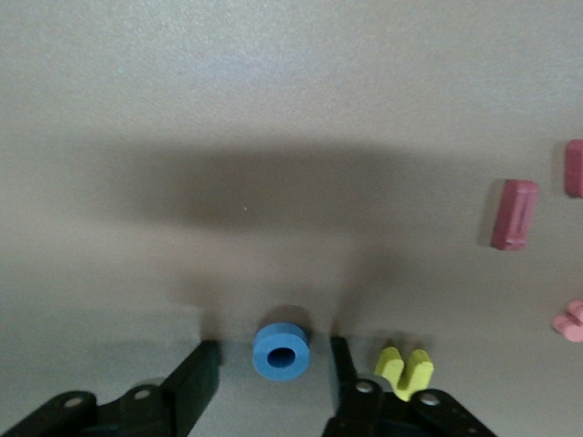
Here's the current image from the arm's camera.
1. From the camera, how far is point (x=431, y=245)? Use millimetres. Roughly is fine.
146
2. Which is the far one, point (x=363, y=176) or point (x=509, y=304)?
point (x=509, y=304)
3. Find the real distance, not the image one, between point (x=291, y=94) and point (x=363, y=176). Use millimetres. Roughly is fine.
40
